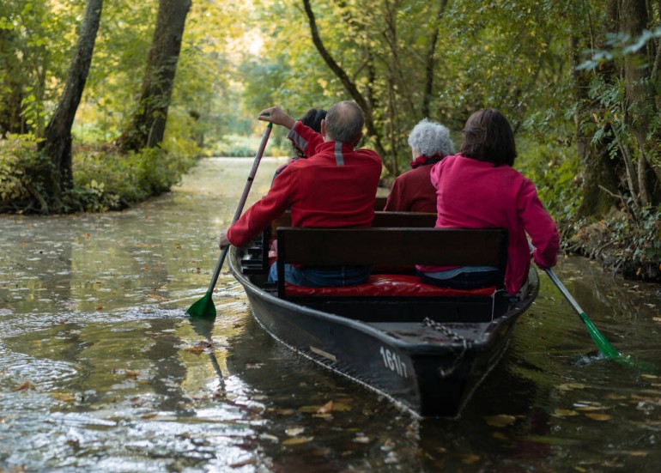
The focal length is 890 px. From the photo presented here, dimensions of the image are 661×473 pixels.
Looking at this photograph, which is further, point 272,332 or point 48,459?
point 272,332

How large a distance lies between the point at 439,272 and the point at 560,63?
926 cm

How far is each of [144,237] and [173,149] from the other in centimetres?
1071

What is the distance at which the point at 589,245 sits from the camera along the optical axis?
11500 millimetres

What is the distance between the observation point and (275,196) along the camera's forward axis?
588cm

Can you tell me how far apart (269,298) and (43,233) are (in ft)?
26.7

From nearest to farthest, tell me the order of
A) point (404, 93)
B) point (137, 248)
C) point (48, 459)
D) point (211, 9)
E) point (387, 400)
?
1. point (48, 459)
2. point (387, 400)
3. point (137, 248)
4. point (404, 93)
5. point (211, 9)

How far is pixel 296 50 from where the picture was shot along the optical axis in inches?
1045

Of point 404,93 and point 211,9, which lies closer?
point 404,93

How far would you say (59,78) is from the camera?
66.2ft

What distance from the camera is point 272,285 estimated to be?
6.81 m

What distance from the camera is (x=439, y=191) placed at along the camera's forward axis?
5.98 metres

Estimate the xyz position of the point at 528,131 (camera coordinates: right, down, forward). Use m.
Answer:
(2.62, -1.38, 11.74)

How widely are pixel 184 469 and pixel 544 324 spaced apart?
4432mm

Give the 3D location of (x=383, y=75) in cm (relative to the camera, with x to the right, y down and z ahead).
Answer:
(136, -414, 2292)

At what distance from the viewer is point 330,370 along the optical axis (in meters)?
5.79

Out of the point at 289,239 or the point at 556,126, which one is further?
the point at 556,126

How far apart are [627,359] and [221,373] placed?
2.90m

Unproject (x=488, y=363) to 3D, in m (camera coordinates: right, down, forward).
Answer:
(0.94, 0.76, 5.32)

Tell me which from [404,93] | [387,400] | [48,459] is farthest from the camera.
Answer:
[404,93]

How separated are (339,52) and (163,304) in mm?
16792

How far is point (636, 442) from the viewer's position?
15.0ft

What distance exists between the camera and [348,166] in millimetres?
5809
